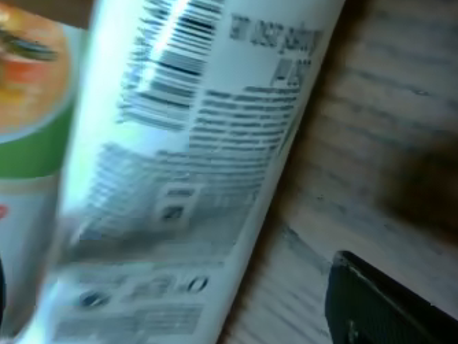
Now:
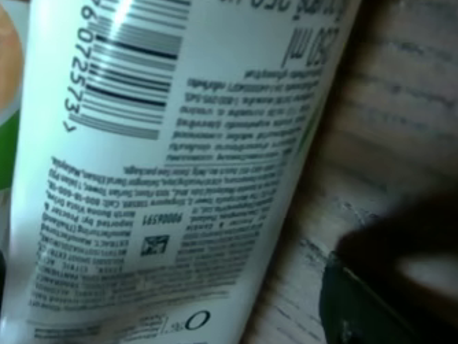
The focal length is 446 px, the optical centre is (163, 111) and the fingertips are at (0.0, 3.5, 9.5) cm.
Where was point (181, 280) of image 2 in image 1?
[188, 246]
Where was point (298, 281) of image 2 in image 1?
[280, 263]
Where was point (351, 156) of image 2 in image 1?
[323, 158]
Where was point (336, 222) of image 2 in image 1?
[311, 213]
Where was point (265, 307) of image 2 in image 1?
[252, 286]
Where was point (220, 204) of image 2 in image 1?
[221, 185]
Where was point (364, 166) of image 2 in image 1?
[332, 166]
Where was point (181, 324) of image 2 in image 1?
[185, 286]
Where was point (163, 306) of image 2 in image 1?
[173, 268]
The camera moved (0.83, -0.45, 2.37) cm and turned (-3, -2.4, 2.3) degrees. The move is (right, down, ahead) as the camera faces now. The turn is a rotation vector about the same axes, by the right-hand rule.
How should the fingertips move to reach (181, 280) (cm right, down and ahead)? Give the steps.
In image 1: (188, 246)
Lens distortion: small
With the camera's turn undone = (188, 246) rotated by (3, 2.4, -2.3) degrees = (211, 220)
Shift in y = 220 − 280 = -60 px
Pixels from centre = 220 − 111 = 109 px
Depth = (focal length × move down − pixels from centre × move ahead) ÷ shift = (446 × (-0.45) − 109 × 2.37) ÷ (-60) = (-200.7 − 258.33) ÷ (-60) = -459.03 ÷ (-60) = 7.7 cm
Right of the camera = (x − centre x) × depth ÷ focal length = (181 − 163) × 7.7 ÷ 446 = 0.3 cm
Down from the camera = (y − centre y) × depth ÷ focal length = (280 − 111) × 7.7 ÷ 446 = 2.9 cm
Offset = (right, down, depth) − fingertips = (0.3, 2.9, 7.7) − (0.0, 3.5, 9.5) = (0.3, -0.6, -1.8) cm
Between the fingers? maybe
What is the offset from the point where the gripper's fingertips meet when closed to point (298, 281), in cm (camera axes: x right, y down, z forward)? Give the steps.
In image 1: (280, 263)
Lens distortion: small
With the camera's turn undone = (280, 263) rotated by (3, 2.4, -2.3) degrees = (304, 234)
Shift in y = 234 − 281 = -47 px
Pixels from centre = 234 − 111 = 123 px
Depth = (focal length × move down − pixels from centre × move ahead) ÷ shift = (446 × (-0.45) − 123 × 2.37) ÷ (-47) = (-200.7 − 291.51) ÷ (-47) = -492.21 ÷ (-47) = 10.5 cm
Right of the camera = (x − centre x) × depth ÷ focal length = (298 − 163) × 10.5 ÷ 446 = 3.2 cm
Down from the camera = (y − centre y) × depth ÷ focal length = (281 − 111) × 10.5 ÷ 446 = 4.0 cm
Offset = (right, down, depth) − fingertips = (3.2, 4.0, 10.5) − (0.0, 3.5, 9.5) = (3.2, 0.5, 1.0) cm
Between the fingers? maybe
